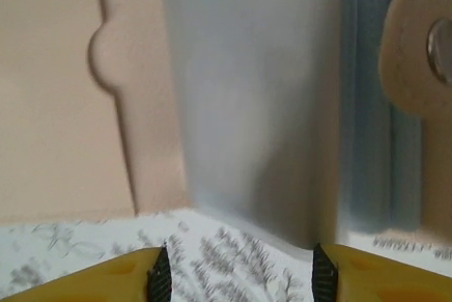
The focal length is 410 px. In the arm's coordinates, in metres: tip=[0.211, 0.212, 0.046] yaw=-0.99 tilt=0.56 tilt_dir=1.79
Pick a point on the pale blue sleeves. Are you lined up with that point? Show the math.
Pale blue sleeves: pixel (256, 49)
Spot straight below the gripper: (300, 200)
Offset right in the image ≈ -0.008 m
Offset up in the image ≈ 0.047 m
Image right, in the arm's axes = (cos(yaw), sin(yaw)) = (cos(-0.99), sin(-0.99)) = (0.549, -0.836)
Image up, in the arm's axes = (-sin(yaw), cos(yaw)) = (0.836, 0.549)
Move = offset right * image right + offset up * image up = -0.008 * (0.549, -0.836) + 0.047 * (0.836, 0.549) = (0.035, 0.032) m
Goal = tip + move = (0.211, 0.212) + (0.035, 0.032) = (0.246, 0.244) m
Length of the move = sqrt(0.035^2 + 0.032^2) = 0.047 m
Lined up (within 0.02 m)? 0.047 >= 0.02, so no
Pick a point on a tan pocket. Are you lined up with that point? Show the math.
Tan pocket: pixel (16, 49)
Spot straight below the gripper: (300, 200)
Offset right in the image ≈ -0.080 m
Offset up in the image ≈ 0.046 m
Image right, in the arm's axes = (cos(yaw), sin(yaw)) = (cos(-0.99), sin(-0.99)) = (0.549, -0.836)
Image up, in the arm's axes = (-sin(yaw), cos(yaw)) = (0.836, 0.549)
Move = offset right * image right + offset up * image up = -0.080 * (0.549, -0.836) + 0.046 * (0.836, 0.549) = (-0.005, 0.092) m
Goal = tip + move = (0.211, 0.212) + (-0.005, 0.092) = (0.206, 0.304) m
Length of the move = sqrt((-0.005)^2 + 0.092^2) = 0.092 m
Lined up (within 0.02 m)? 0.092 >= 0.02, so no
